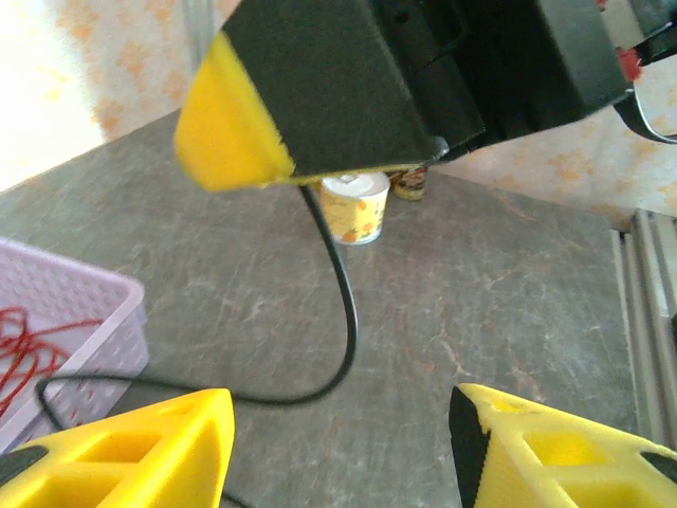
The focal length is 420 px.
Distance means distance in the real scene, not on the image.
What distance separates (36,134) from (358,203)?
0.43 m

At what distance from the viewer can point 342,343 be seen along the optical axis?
367 mm

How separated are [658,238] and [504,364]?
33.5 cm

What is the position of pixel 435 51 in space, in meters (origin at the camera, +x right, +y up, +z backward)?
(0.023, 0.046, -0.094)

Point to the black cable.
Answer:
(347, 307)

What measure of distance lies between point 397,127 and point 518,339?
13.76 inches

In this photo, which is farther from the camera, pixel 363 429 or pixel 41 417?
pixel 363 429

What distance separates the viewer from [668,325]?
414mm

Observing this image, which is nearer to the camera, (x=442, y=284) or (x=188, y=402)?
(x=188, y=402)

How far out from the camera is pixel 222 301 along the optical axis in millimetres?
395

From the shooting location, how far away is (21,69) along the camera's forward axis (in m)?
0.49

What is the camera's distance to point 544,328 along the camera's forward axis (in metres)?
0.40

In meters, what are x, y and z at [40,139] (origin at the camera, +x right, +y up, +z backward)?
(-0.380, 0.150, -0.535)

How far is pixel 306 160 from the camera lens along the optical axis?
94mm

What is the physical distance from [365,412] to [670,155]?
520 millimetres

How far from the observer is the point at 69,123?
22.13 inches

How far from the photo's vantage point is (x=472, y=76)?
9.9cm

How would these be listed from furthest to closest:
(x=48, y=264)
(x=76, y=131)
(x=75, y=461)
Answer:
(x=76, y=131)
(x=48, y=264)
(x=75, y=461)
